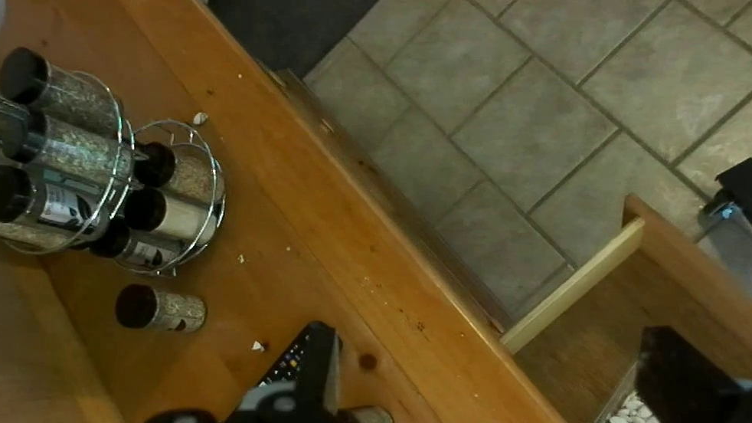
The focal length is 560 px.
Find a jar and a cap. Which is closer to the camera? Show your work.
Jar: pixel (36, 84), depth ≈ 46.6 cm
Cap: pixel (135, 299), depth ≈ 55.9 cm
Comparison: 46.6 < 55.9
Closer to the camera: jar
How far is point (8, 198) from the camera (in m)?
0.442
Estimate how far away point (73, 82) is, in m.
0.497
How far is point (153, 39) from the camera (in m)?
0.734
